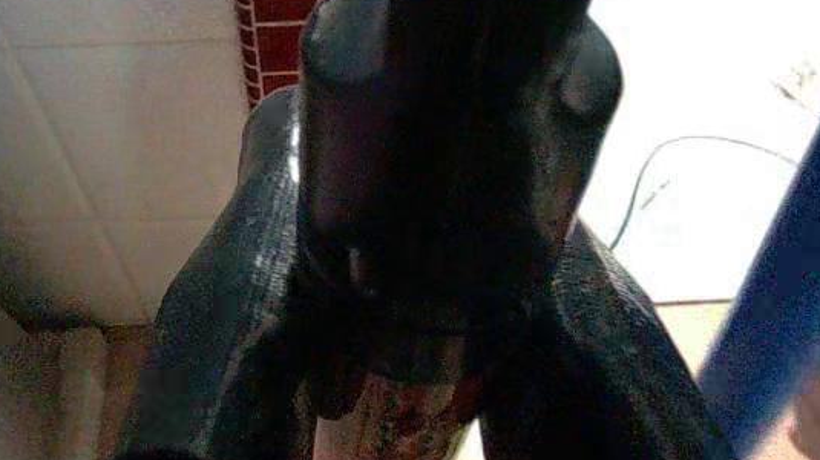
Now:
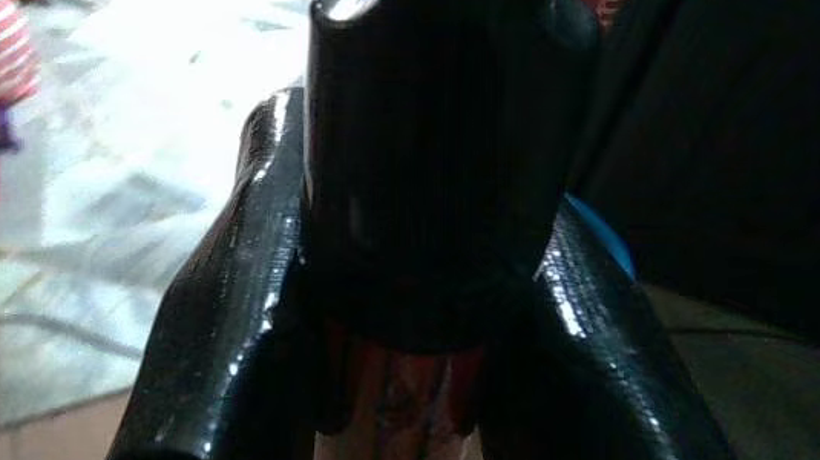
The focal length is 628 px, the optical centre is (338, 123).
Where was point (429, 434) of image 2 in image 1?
on the gripper
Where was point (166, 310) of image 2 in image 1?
on the gripper
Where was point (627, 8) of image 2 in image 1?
out of view
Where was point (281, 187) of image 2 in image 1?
on the gripper
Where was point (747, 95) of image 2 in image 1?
out of view
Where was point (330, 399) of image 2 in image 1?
on the gripper
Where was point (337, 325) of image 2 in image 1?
on the gripper
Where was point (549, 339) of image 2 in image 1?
on the gripper
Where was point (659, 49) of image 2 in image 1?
out of view
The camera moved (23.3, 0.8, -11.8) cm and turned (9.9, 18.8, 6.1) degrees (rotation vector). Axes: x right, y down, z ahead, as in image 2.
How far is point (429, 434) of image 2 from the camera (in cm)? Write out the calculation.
Same point in image 1: it moves with the camera, so can't triangulate
Estimated depth ≈ 6.9 cm
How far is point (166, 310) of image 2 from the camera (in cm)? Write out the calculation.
Same point in image 1: it moves with the camera, so can't triangulate
Estimated depth ≈ 6.1 cm
